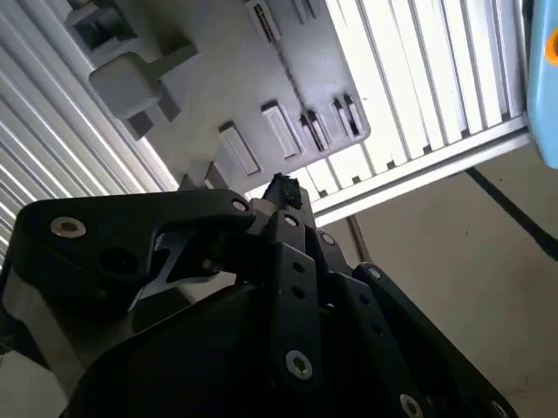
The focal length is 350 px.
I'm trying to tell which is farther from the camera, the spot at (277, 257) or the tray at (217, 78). The tray at (217, 78).
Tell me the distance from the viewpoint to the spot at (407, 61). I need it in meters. About 0.32 m.
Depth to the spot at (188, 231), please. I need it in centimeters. About 9 cm.
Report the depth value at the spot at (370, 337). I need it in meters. About 0.08 m.
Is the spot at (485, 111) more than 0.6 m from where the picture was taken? No.
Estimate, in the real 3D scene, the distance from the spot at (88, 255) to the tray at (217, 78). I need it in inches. About 11 in.
